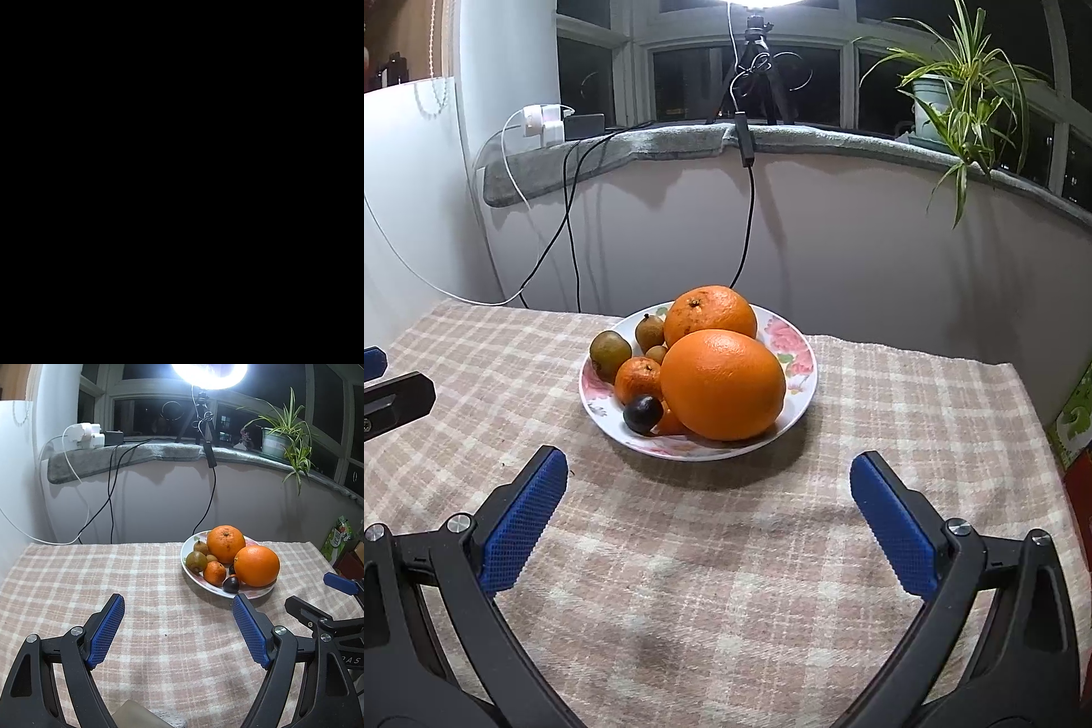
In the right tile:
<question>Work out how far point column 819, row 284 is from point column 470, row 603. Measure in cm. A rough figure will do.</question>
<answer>47 cm</answer>
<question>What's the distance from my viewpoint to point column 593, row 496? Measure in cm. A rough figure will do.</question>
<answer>20 cm</answer>
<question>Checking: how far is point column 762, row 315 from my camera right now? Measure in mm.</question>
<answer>303 mm</answer>
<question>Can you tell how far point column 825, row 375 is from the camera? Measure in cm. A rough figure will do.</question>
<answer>29 cm</answer>
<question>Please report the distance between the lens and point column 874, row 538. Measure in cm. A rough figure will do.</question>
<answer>17 cm</answer>
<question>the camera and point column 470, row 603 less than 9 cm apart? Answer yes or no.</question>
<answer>yes</answer>
